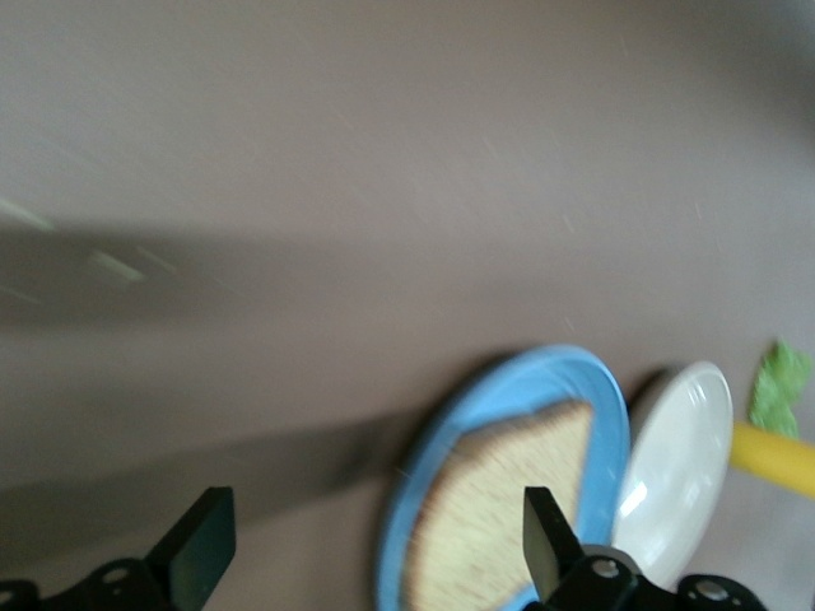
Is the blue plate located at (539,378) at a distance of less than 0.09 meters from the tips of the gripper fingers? No
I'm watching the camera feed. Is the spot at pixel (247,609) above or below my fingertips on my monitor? Below
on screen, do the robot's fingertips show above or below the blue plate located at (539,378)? Below
